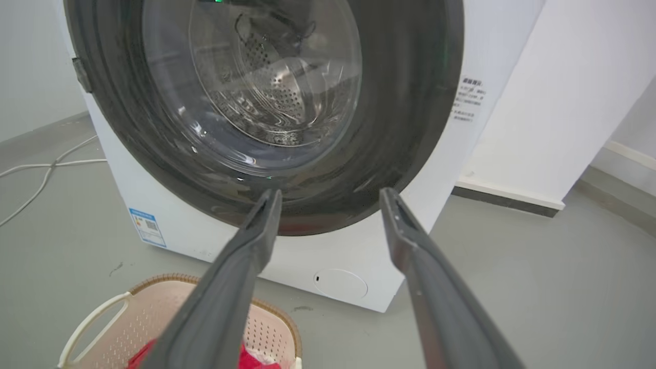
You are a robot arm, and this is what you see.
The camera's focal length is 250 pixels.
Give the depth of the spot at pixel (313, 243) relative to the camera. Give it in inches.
19 inches

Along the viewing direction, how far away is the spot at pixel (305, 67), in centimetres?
36 centimetres

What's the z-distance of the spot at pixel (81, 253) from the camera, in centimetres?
62 centimetres

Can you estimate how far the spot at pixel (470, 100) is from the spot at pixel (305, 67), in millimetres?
216 millimetres

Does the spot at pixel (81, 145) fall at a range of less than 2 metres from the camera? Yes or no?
yes

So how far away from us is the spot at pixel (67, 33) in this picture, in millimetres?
337 millimetres

